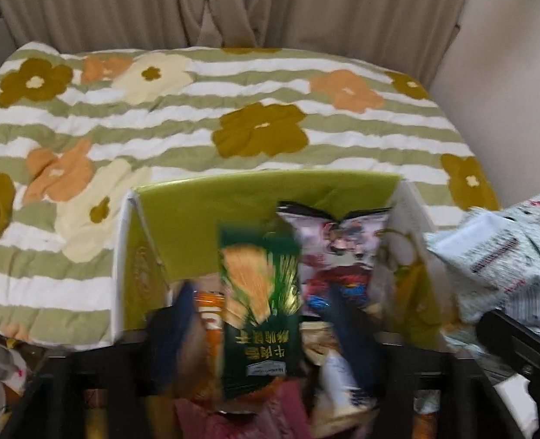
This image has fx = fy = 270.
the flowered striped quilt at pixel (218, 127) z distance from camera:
26.3 inches.
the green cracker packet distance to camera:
4.6 inches.
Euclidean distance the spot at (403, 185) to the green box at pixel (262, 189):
5.4 inches.
